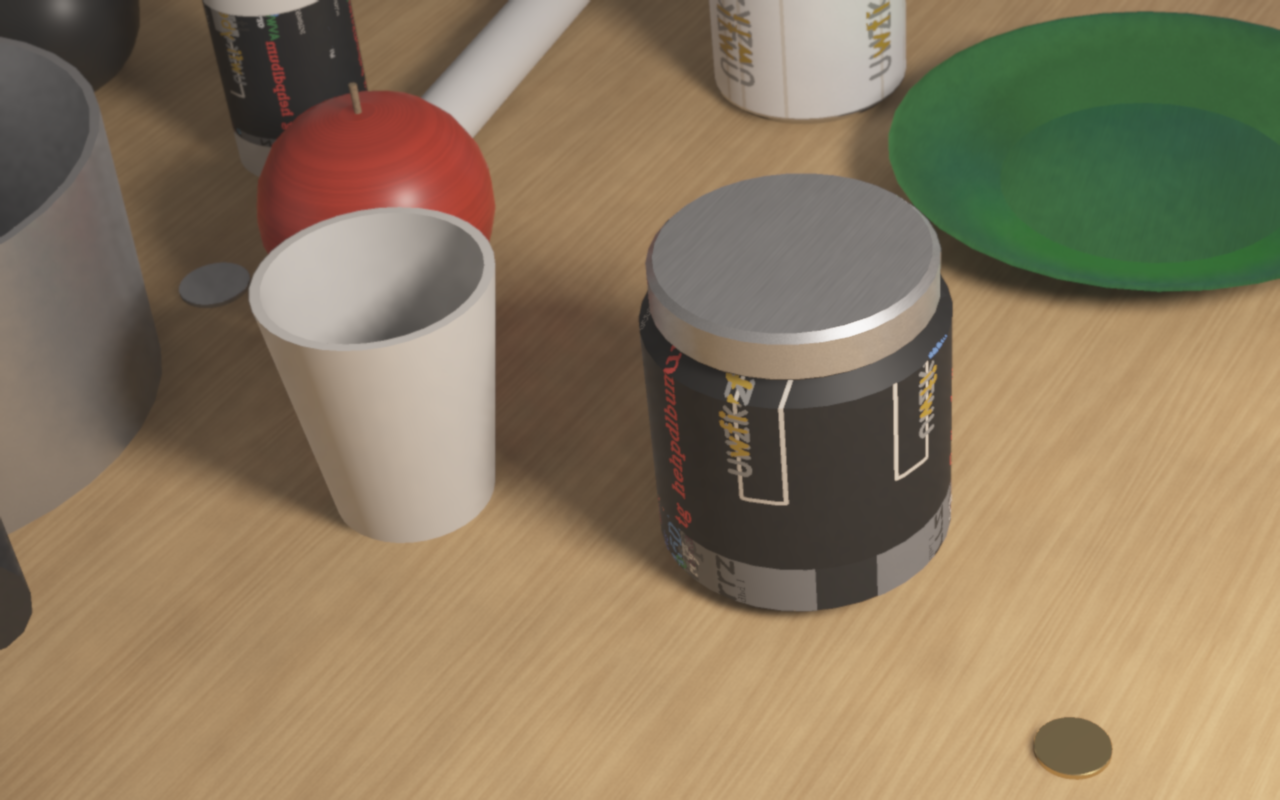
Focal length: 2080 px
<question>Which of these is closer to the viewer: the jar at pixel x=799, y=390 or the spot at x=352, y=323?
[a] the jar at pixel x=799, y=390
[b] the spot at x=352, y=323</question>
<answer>[a] the jar at pixel x=799, y=390</answer>
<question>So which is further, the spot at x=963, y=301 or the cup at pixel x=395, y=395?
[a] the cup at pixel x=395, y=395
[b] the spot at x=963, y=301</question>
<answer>[b] the spot at x=963, y=301</answer>
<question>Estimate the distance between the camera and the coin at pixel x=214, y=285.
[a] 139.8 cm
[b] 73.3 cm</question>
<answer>[b] 73.3 cm</answer>
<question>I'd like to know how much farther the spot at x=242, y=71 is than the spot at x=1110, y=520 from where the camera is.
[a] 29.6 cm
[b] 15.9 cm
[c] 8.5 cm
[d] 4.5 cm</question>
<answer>[b] 15.9 cm</answer>
